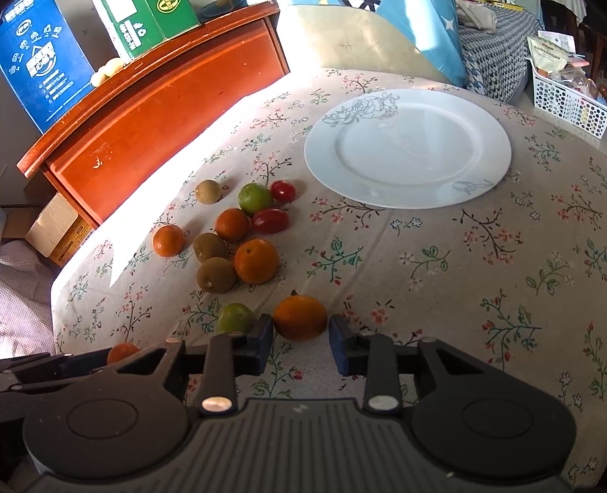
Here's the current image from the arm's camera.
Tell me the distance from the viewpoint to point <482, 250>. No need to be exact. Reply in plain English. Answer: About 17 cm.
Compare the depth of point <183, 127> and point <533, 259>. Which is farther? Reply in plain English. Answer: Point <183, 127> is more distant.
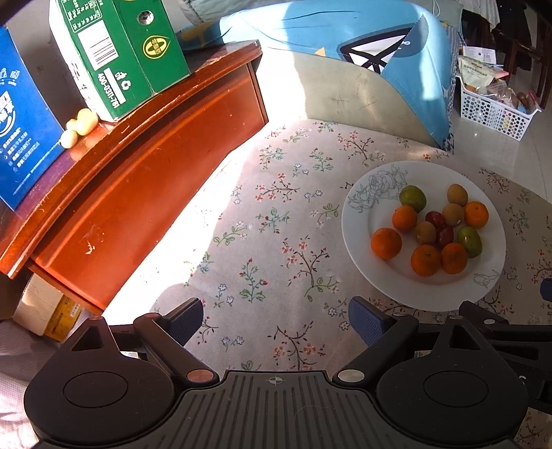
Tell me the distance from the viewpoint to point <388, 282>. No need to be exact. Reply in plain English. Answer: About 23 cm.
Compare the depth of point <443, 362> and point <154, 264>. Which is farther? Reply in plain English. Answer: Point <154, 264> is more distant.
